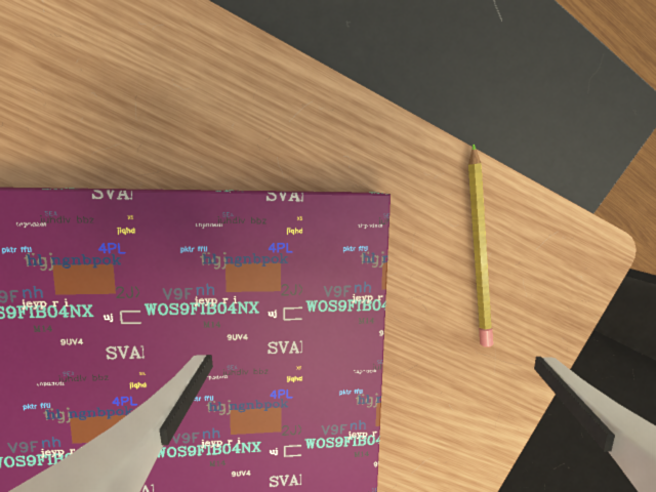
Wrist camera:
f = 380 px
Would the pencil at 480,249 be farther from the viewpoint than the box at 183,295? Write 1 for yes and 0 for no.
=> 1
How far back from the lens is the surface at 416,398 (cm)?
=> Around 23.6 centimeters.
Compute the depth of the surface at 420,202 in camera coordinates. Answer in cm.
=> That's 21.4 centimeters.
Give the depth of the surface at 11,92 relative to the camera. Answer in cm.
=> It's roughly 18.3 centimeters from the lens.
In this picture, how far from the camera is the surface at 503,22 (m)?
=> Maybe 0.204 meters.
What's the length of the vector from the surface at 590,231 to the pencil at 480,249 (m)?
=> That's roughly 0.075 meters.
